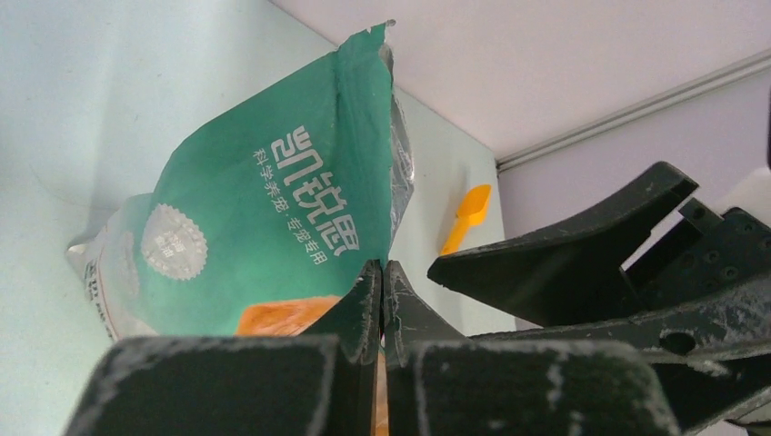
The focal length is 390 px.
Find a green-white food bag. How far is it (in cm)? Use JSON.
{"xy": [258, 227], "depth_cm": 17.5}
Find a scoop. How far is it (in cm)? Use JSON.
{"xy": [472, 209], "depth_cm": 82.1}
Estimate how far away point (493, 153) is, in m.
1.07
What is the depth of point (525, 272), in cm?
18.7
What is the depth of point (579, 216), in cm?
18.6
